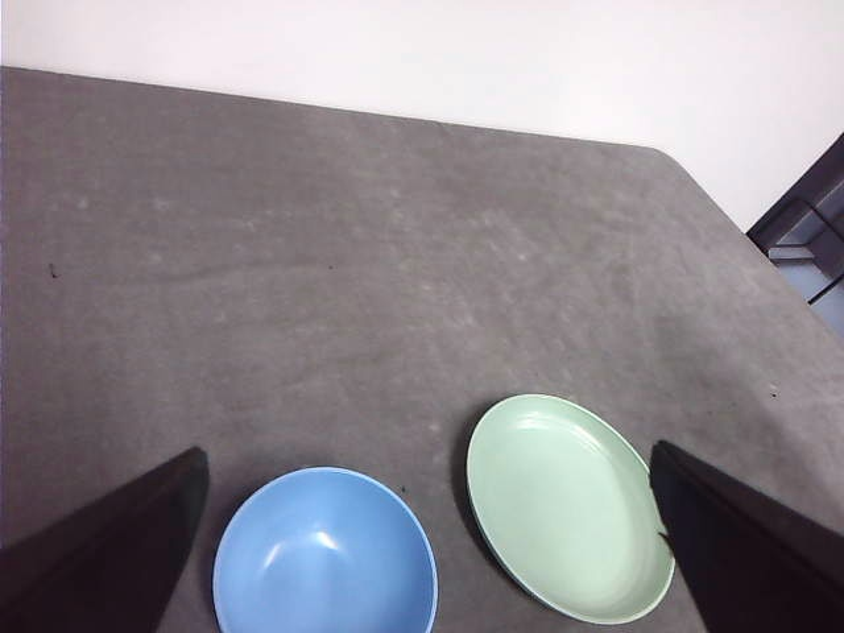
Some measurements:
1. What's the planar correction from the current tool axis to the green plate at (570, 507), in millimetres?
You'd move 119 millimetres right and 266 millimetres down.
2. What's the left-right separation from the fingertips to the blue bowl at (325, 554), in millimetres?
It comes to 74 millimetres left.
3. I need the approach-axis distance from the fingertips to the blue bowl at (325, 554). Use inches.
I'd say 8.9 inches.
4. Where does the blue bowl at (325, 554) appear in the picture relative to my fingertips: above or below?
The blue bowl at (325, 554) appears below the fingertips in the picture.
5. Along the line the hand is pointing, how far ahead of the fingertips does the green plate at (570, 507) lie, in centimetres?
32.6 centimetres ahead.
